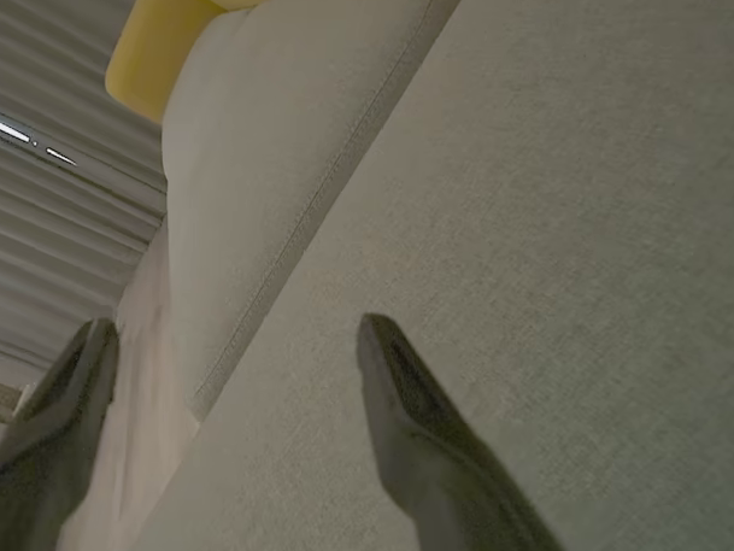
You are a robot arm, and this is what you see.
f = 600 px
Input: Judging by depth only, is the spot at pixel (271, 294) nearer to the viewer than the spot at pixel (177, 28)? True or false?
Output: True.
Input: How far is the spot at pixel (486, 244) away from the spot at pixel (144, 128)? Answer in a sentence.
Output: They're about 3479 mm apart.
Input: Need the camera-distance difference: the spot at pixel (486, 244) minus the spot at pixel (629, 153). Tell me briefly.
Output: Around 36 mm deeper.
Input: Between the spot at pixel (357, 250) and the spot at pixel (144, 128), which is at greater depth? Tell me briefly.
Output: Probably the spot at pixel (144, 128).
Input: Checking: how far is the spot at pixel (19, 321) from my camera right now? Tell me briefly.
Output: About 3513 mm.
